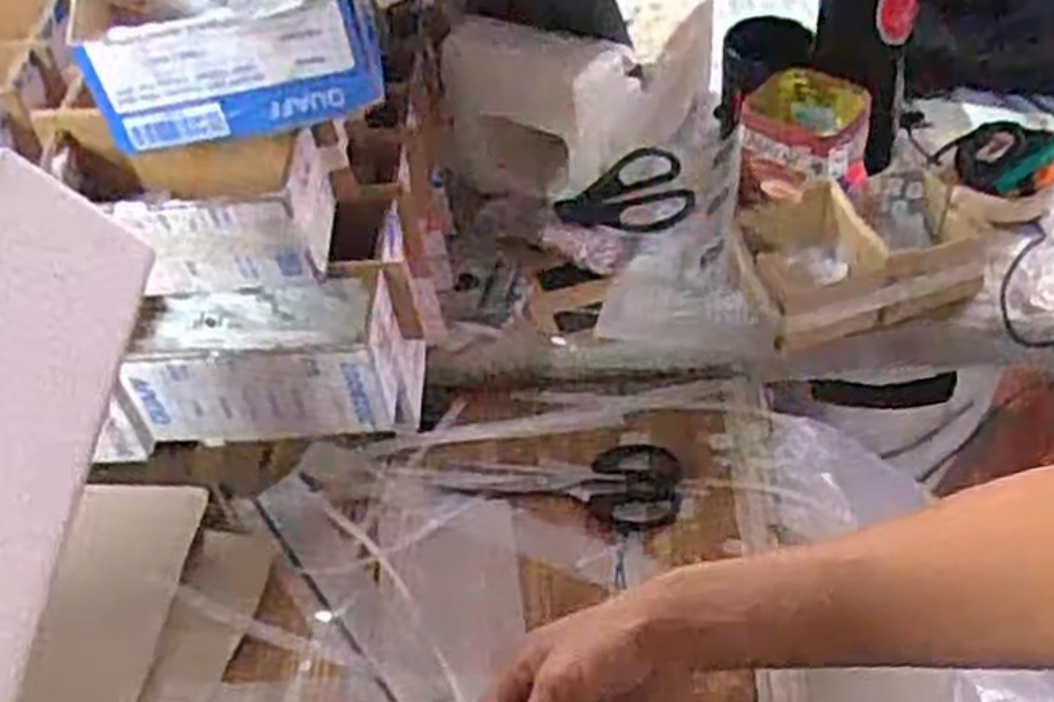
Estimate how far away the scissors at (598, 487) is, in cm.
80.4
